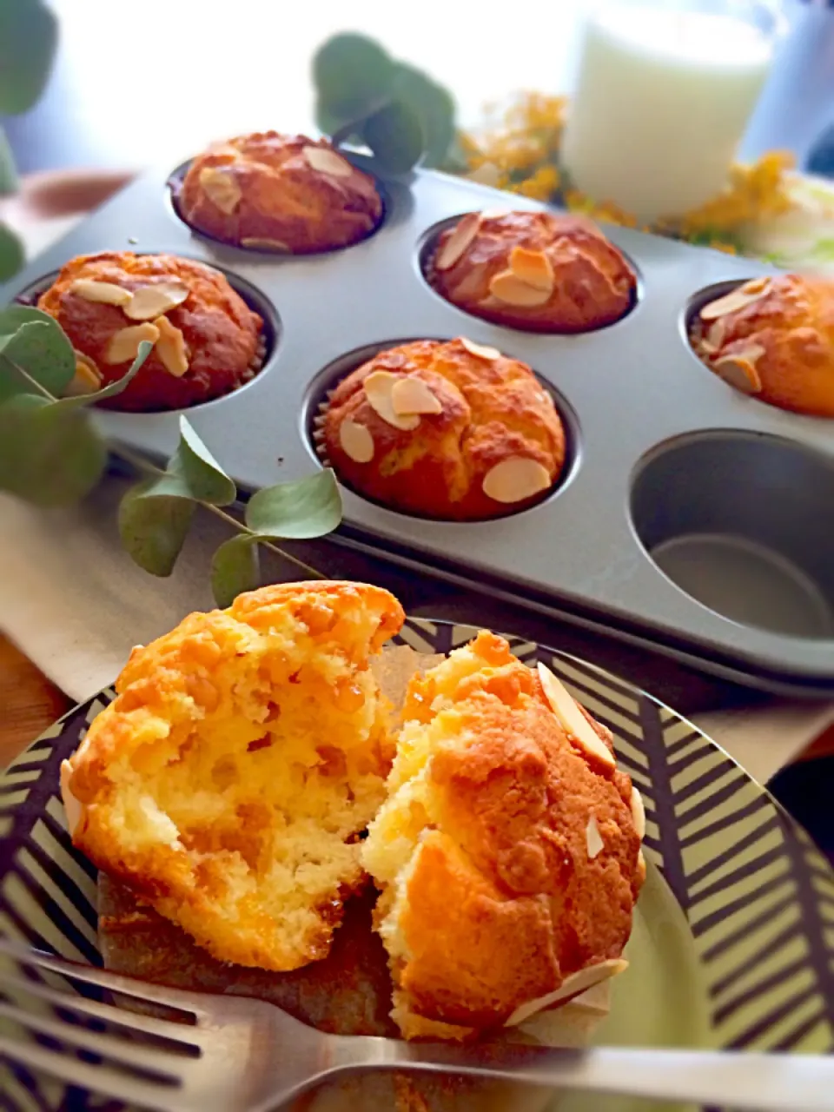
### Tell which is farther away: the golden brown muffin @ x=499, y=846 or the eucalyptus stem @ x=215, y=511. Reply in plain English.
The more distant is the eucalyptus stem.

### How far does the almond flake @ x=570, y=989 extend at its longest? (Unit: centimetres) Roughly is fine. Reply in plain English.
I'd say 2 cm.

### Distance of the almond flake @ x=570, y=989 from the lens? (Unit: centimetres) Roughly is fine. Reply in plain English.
24 cm.

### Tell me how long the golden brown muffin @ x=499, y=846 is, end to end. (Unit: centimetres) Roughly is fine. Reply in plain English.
6 cm or so.

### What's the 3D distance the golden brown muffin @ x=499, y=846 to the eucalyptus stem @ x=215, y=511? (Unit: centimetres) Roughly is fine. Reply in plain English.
Estimated: 10 cm.

